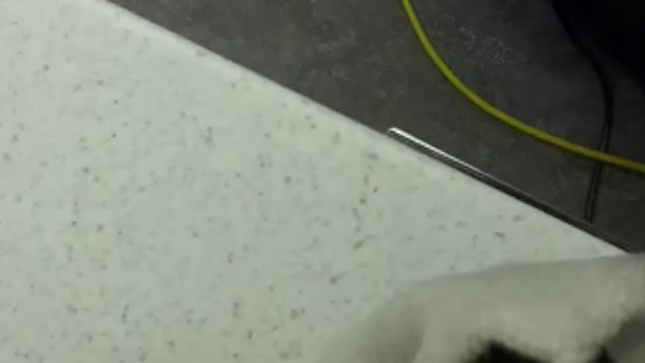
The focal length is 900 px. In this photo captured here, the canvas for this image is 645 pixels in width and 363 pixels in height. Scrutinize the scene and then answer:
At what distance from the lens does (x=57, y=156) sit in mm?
277

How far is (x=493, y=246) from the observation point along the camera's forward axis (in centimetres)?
26.4

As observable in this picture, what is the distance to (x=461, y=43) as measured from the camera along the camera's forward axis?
117.7 cm

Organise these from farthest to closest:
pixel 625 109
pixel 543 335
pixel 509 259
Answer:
pixel 625 109, pixel 509 259, pixel 543 335

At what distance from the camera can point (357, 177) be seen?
26.9cm

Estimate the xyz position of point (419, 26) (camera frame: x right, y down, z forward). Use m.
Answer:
(0.127, -0.200, 1.183)

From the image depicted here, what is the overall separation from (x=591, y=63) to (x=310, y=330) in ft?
3.193

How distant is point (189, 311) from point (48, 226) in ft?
0.163

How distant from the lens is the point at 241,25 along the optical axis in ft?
3.984

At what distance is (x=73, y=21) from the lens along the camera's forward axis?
0.278 m

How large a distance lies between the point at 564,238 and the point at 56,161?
15.3 cm

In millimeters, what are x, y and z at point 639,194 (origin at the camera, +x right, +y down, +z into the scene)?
(411, 17, 1154)

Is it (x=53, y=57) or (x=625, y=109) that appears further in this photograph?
(x=625, y=109)

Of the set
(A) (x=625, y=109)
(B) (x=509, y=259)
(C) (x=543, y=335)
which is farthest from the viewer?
(A) (x=625, y=109)

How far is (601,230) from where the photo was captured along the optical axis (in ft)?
3.816

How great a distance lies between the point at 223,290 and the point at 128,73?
0.071 metres

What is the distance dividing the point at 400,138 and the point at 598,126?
25.6 cm

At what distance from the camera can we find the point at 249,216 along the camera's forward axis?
0.271 metres

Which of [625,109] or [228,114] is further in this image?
[625,109]

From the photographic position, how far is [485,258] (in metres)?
0.264

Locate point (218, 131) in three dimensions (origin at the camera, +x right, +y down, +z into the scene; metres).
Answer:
(-0.031, -0.015, 0.273)

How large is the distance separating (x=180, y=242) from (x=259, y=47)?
0.959 m
